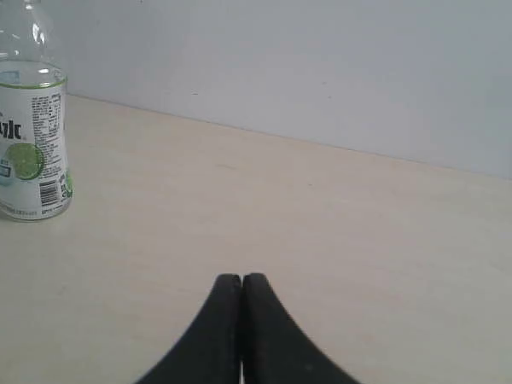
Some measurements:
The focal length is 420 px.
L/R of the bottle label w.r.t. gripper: Left
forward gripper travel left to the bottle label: 234mm
